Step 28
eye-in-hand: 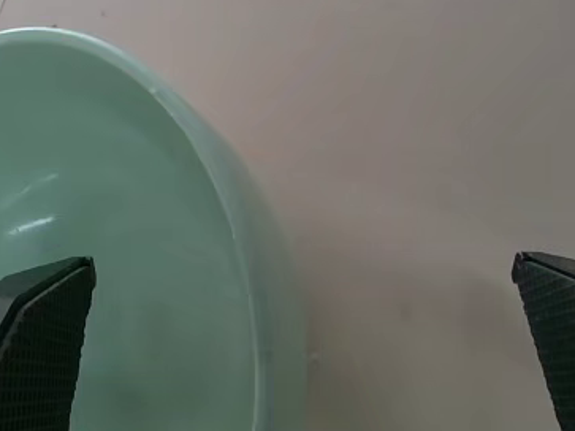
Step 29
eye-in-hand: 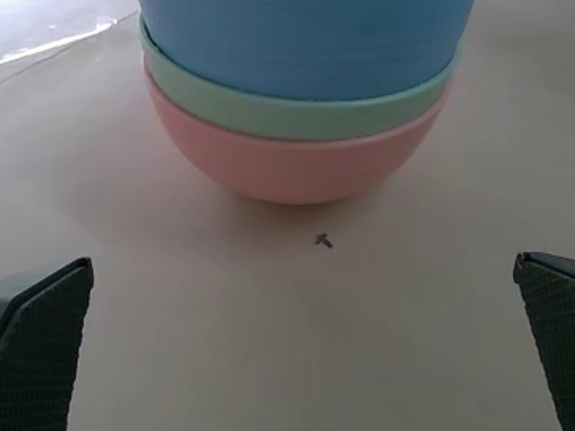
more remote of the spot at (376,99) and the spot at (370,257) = the spot at (370,257)
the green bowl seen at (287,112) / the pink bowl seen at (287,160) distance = 2.2 centimetres
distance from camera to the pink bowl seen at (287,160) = 22.5 centimetres
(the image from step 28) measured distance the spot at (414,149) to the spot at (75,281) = 7.8 centimetres
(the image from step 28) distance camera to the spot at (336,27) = 14.9 centimetres
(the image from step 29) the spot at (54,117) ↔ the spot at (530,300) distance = 27.2 centimetres
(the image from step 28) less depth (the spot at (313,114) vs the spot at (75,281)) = the spot at (75,281)
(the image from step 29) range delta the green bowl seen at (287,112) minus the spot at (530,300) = 11.0 centimetres
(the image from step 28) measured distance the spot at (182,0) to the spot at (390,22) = 6.0 centimetres
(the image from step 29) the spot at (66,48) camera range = 36.6 centimetres
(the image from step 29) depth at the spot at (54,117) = 31.2 centimetres
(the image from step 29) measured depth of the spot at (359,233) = 25.8 centimetres
